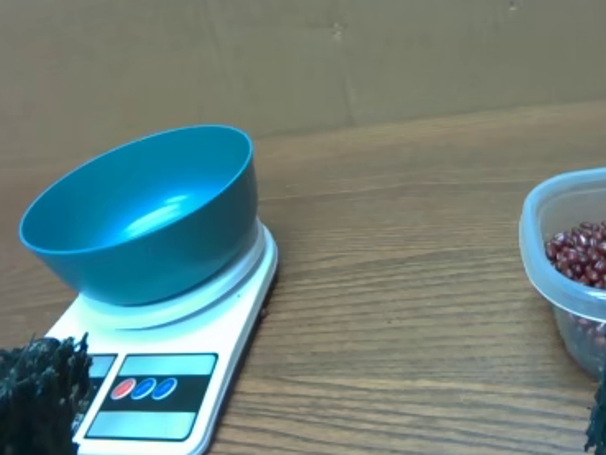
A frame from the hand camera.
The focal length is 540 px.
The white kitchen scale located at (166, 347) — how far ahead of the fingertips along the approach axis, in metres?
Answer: 0.19 m
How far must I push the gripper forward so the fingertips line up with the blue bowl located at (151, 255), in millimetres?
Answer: 197 mm
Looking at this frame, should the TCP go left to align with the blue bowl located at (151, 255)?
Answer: Yes
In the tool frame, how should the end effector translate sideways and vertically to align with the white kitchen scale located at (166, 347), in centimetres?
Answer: Left 12 cm and down 17 cm
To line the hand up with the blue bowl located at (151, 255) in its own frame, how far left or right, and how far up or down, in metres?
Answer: Left 0.12 m and down 0.11 m
